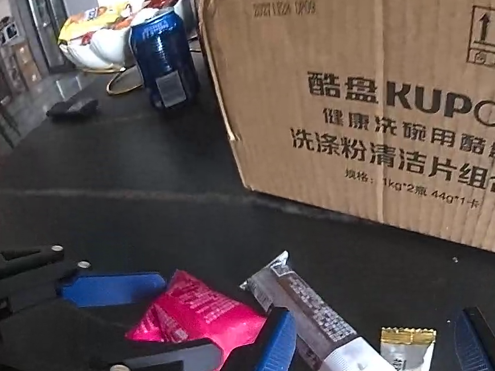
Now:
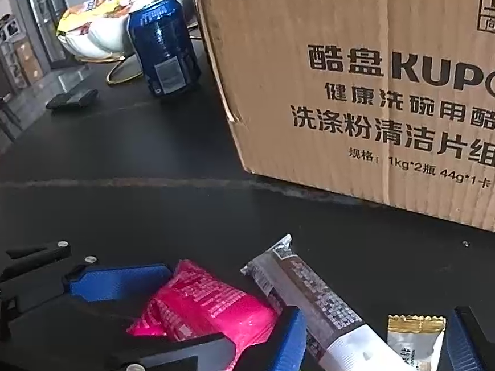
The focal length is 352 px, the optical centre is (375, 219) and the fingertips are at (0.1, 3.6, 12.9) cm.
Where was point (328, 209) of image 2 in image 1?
[324, 225]
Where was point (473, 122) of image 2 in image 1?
[462, 147]
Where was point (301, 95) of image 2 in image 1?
[300, 118]
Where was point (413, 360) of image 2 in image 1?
[404, 370]
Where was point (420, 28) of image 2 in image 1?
[413, 59]
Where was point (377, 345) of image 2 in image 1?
[371, 355]
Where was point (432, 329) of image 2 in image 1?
[422, 340]
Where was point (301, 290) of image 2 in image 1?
[299, 305]
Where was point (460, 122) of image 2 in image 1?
[450, 147]
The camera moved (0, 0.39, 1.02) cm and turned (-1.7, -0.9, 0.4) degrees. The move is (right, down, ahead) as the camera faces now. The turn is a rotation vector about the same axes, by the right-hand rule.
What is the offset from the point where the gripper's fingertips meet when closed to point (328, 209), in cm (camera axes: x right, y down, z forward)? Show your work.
In image 1: (324, 225)
Lens distortion: small
With the camera's turn undone = (324, 225) rotated by (1.7, 0.9, -0.4) degrees = (330, 215)
Shift in y = 215 - 209 = 6 px, too small to triangulate
Depth: about 20.9 cm
Right of the camera = (x - centre x) * depth / focal length = (328 - 375) * 20.9 / 352 = -2.8 cm
Down from the camera = (y - centre y) * depth / focal length = (209 - 219) * 20.9 / 352 = -0.6 cm
Offset = (right, down, depth) - fingertips = (-2.8, -0.6, 20.9) - (0.1, 3.6, 12.9) = (-2.9, -4.2, 8.0) cm
Between the fingers? no
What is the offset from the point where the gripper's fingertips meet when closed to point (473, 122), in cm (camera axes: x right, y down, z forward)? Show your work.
In image 1: (462, 147)
Lens distortion: too large to triangulate
Depth: about 13.9 cm
Right of the camera: about 4.1 cm
Down from the camera: about -4.1 cm
Offset = (right, down, depth) - fingertips = (4.1, -4.1, 13.9) - (0.1, 3.6, 12.9) = (4.0, -7.7, 1.0) cm
Between the fingers? no
